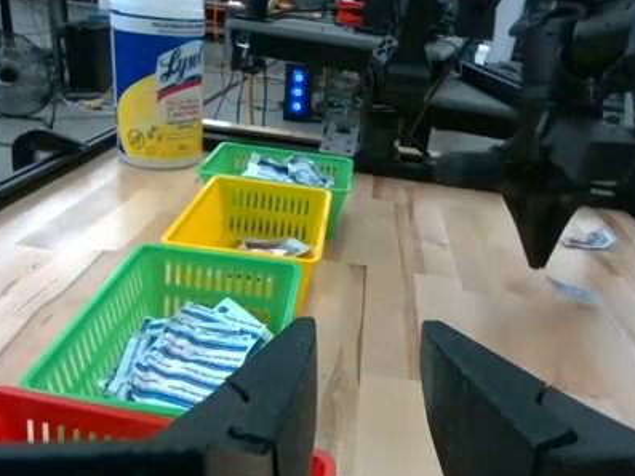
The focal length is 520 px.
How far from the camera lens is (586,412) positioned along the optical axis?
0.07m

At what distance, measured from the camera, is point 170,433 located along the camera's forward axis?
6.1 centimetres

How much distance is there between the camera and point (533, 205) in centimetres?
41.9

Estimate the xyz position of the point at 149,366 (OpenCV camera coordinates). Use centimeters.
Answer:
(-9.7, 7.4, 29.8)

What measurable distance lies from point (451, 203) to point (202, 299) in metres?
0.40

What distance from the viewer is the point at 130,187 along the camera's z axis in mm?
600

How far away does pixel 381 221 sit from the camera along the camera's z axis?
597mm

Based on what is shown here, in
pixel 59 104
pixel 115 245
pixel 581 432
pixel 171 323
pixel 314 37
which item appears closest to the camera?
pixel 581 432

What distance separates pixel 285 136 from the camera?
811mm

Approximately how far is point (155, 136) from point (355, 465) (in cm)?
49.5

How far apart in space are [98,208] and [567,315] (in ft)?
1.55

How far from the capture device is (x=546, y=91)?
39.2 cm

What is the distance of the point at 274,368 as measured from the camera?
0.08 m

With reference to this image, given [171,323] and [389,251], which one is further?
[389,251]

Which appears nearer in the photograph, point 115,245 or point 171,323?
point 171,323

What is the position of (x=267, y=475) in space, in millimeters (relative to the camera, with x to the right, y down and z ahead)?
(-6, 27, 57)

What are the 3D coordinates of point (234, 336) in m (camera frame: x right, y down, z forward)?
(-0.053, 0.062, 0.327)

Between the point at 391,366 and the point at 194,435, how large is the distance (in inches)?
12.91

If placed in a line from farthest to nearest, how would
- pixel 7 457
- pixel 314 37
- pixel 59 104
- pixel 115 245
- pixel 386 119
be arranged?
pixel 59 104, pixel 314 37, pixel 386 119, pixel 115 245, pixel 7 457

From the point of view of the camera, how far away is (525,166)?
41.9cm

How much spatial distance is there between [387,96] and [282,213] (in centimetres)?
26.1

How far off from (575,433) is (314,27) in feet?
3.47

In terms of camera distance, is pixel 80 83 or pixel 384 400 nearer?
pixel 384 400
